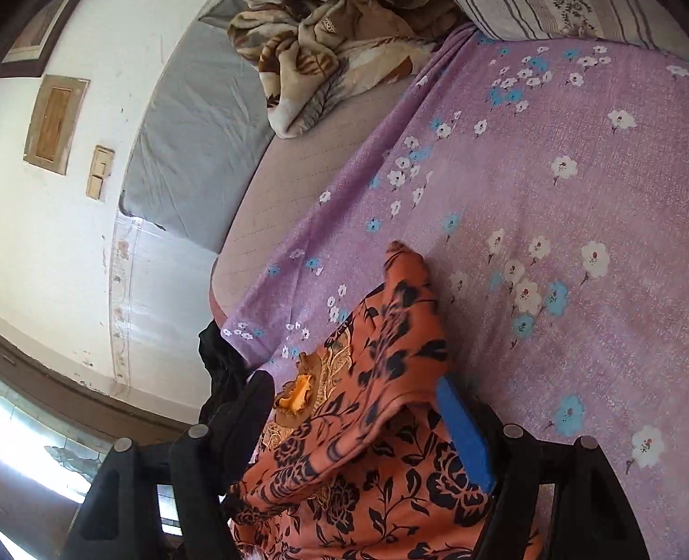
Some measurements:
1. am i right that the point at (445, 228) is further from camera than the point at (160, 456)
Yes.
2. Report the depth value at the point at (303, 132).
Approximately 0.432 meters.
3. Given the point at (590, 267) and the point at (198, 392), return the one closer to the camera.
The point at (590, 267).
